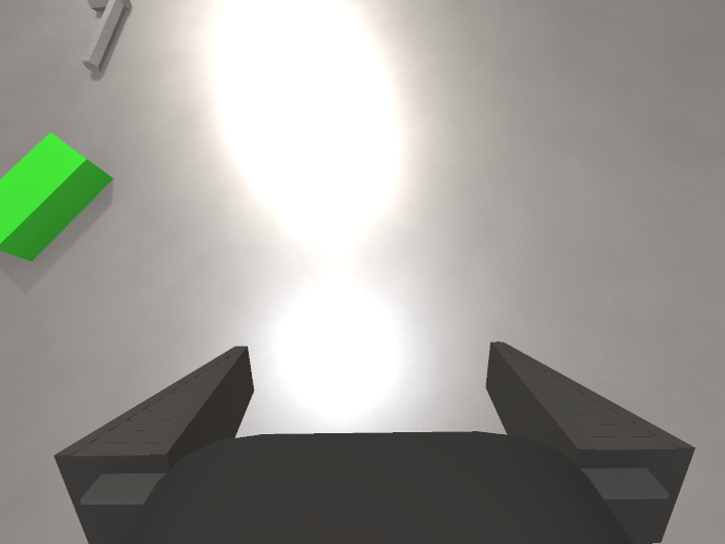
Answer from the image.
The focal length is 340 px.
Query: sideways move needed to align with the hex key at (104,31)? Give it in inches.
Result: 6.2 inches left.
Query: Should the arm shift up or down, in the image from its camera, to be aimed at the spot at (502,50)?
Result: Up.
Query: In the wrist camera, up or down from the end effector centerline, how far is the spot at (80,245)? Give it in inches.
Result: 0.8 inches up relative to the gripper axis.
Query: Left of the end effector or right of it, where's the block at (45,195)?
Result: From what I can see, left.
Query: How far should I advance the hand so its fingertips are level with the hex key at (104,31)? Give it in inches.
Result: Approx. 5.9 inches.
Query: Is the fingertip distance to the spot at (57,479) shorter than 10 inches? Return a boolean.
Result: true
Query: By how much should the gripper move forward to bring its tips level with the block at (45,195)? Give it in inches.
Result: The block at (45,195): 2.7 inches.
